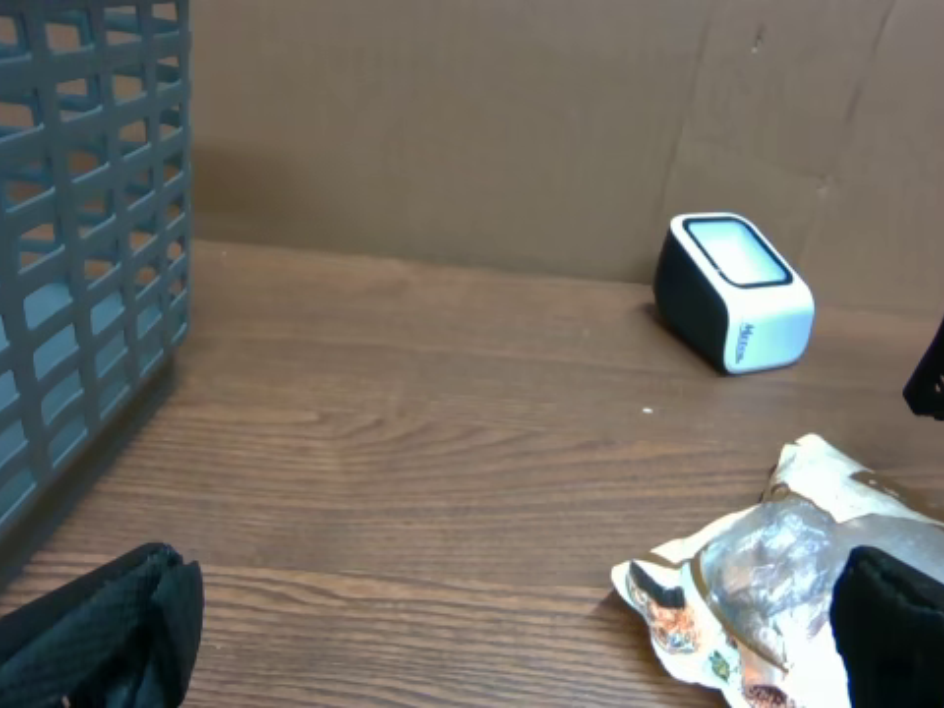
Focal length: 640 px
Suppose the lens faces north horizontally: is the rounded white scanner more to the west or east of the image centre? Answer in JSON.
Answer:
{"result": "east"}
If this photo were flipped upside down, would the rounded white scanner appear above the snack packet seen at (726, 590)? Answer in JSON.
Answer:
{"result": "no"}
Assuming identical actual sizes, which would cover fewer pixels: the snack packet seen at (726, 590) or the rounded white scanner? Answer in JSON.
Answer:
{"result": "the rounded white scanner"}
